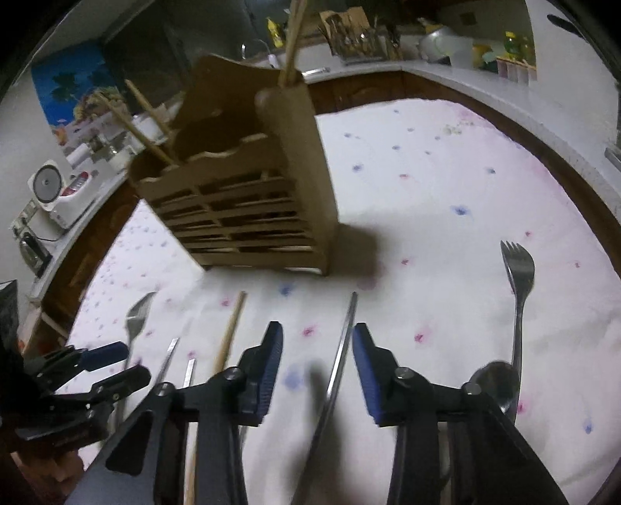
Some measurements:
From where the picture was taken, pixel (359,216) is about 0.219 m away.
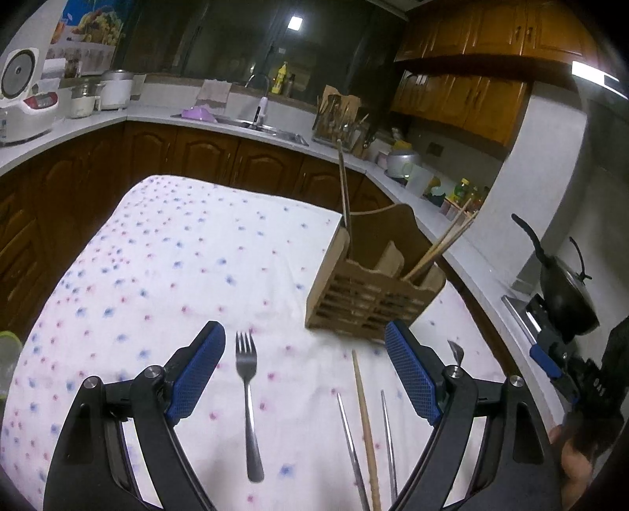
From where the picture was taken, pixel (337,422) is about 0.216 m away.
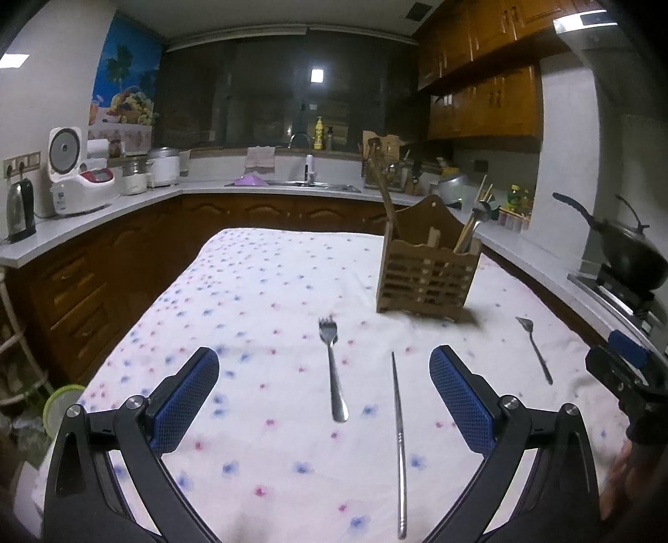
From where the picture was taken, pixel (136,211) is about 0.945 m away.
